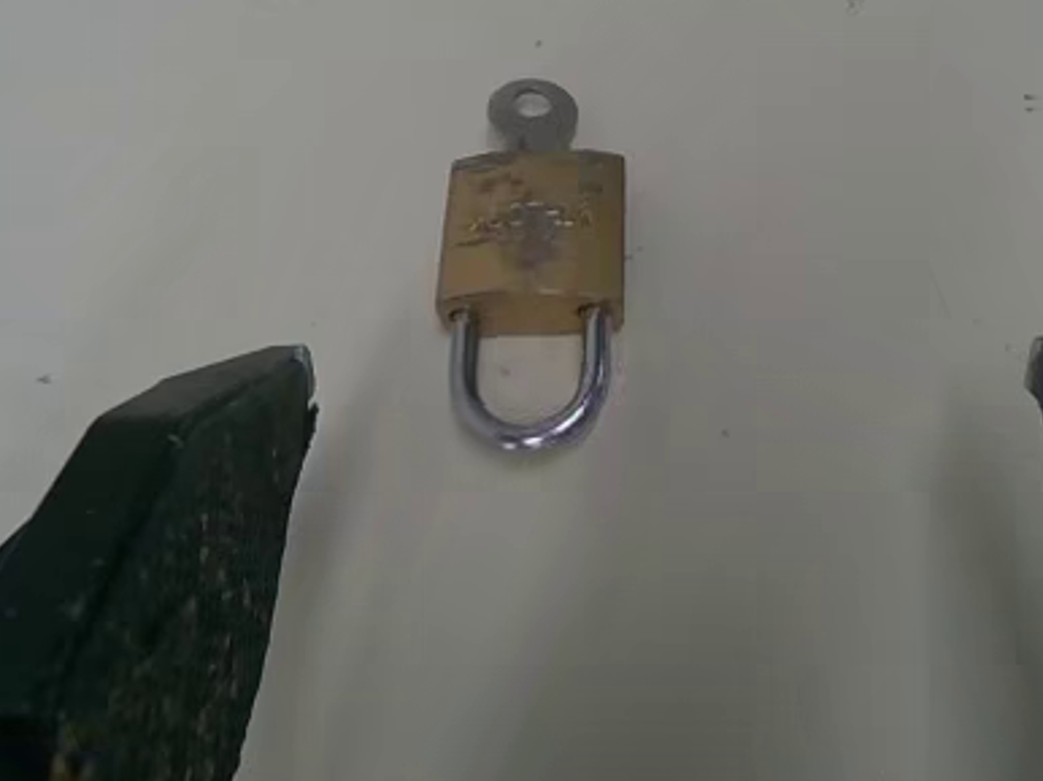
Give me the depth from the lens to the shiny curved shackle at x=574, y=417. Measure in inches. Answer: Approximately 5.1 in
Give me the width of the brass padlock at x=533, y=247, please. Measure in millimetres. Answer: Approximately 23 mm
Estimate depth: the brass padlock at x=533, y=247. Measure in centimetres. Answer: Approximately 13.6 cm
